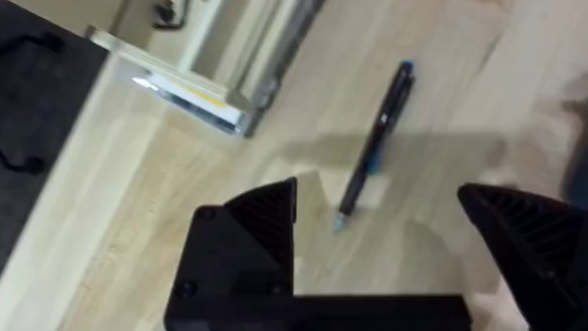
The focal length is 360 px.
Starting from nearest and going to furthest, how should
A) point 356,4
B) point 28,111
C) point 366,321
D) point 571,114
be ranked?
1. point 366,321
2. point 571,114
3. point 356,4
4. point 28,111

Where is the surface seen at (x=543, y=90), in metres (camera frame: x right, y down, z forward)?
(0.180, -0.054, 0.261)

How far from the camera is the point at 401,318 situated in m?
0.09

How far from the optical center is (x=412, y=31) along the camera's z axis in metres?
0.29

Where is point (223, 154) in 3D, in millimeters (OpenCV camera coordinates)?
(-62, -10, 321)

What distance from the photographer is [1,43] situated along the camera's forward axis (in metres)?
1.55

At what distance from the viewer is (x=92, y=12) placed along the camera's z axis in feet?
0.82

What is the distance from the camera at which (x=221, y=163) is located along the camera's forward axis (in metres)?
0.32

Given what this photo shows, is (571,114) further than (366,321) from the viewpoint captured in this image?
Yes

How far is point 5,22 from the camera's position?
1568mm

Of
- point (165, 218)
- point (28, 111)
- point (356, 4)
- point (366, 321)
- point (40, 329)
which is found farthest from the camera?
point (28, 111)

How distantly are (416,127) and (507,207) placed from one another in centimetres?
12.1

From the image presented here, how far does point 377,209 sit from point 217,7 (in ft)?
0.61

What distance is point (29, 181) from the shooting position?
4.716 ft

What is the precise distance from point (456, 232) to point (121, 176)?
0.30 metres

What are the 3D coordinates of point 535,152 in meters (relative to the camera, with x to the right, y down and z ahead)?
(0.173, -0.010, 0.259)

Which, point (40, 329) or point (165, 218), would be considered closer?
point (165, 218)

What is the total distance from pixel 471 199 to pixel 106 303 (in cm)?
32.7

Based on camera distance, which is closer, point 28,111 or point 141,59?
point 141,59

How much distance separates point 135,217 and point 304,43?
22.1cm

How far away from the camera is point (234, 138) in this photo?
31.9cm

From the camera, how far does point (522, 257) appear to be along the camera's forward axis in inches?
5.97

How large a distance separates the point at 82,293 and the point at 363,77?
1.071 feet
